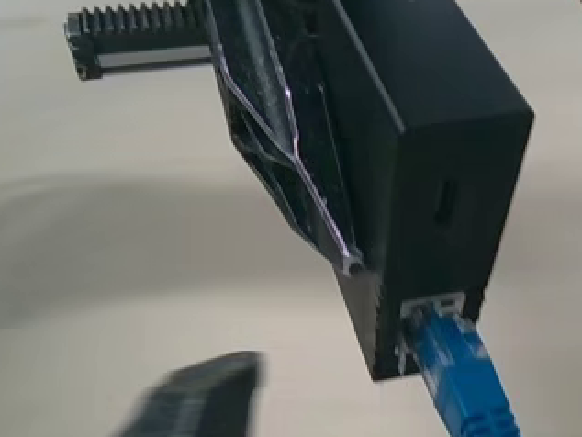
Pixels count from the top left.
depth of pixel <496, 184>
10.6 cm
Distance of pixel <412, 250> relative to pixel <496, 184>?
1.6 cm
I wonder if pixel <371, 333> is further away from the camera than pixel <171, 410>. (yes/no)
Yes
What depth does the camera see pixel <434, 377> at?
11.5 cm
